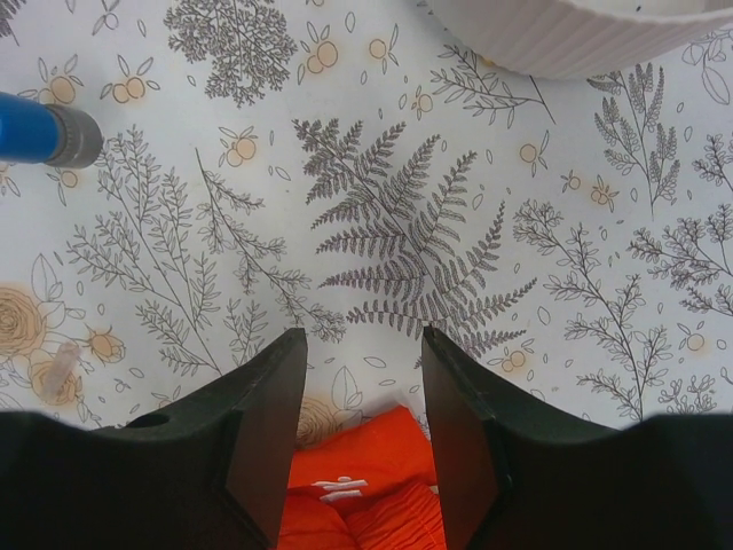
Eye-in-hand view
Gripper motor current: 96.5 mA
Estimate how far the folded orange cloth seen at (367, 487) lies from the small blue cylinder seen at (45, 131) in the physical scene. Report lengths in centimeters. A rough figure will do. ~23cm
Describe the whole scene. A black gripper is over a white surface printed with ferns, leafy sprigs and pale orange fruits and flowers. A blue cylindrical object with a greyish end is at the left, and part of a white ribbed dish shows at the upper right. A bright red-orange item lies at the bottom, between the gripper fingers.
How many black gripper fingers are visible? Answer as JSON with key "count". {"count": 2}
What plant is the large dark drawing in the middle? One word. Fern
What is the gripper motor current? It is 96.5 mA.
